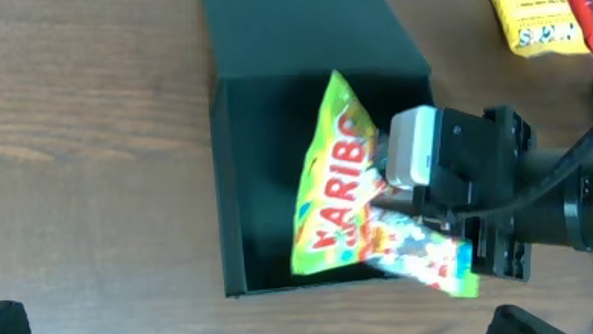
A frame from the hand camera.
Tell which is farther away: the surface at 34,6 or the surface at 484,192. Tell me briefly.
Farther: the surface at 34,6

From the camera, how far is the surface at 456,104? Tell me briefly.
Approximately 56.8 cm.

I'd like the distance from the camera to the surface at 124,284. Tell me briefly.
It's roughly 42.7 cm from the lens.

